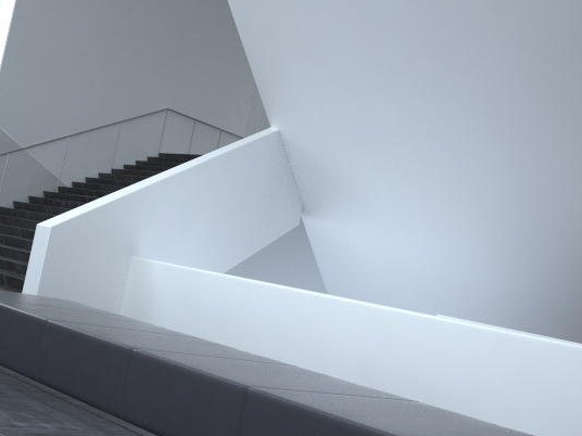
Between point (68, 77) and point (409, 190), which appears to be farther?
point (68, 77)

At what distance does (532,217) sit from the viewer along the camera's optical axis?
12.4m

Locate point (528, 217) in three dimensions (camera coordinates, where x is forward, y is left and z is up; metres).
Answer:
(12.51, -3.05, 0.01)

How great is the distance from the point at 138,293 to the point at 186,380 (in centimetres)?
741

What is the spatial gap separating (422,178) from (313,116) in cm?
236

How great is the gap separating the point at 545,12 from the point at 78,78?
1309cm

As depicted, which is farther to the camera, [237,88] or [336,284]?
[237,88]

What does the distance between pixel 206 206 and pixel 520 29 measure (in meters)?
6.33

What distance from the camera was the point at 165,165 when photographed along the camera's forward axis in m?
21.5

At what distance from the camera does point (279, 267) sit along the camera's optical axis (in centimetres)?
2405

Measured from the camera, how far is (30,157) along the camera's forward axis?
19742mm

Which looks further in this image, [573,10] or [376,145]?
[376,145]

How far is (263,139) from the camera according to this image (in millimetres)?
16344

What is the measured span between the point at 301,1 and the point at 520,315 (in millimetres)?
5638

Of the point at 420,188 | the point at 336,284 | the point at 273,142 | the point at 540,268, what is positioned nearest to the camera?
the point at 540,268

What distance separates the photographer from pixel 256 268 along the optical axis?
24685 mm

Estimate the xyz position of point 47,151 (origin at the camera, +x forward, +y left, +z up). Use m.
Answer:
(20.09, 5.13, 1.40)

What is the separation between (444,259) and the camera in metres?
15.2

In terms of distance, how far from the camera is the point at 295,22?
13.8m

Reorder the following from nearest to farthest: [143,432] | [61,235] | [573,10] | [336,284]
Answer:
[143,432] → [573,10] → [61,235] → [336,284]

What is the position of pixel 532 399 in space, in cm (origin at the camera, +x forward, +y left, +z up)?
(829, -203, -152)

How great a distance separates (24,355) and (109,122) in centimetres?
1493

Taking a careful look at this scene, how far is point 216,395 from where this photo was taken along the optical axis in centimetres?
543
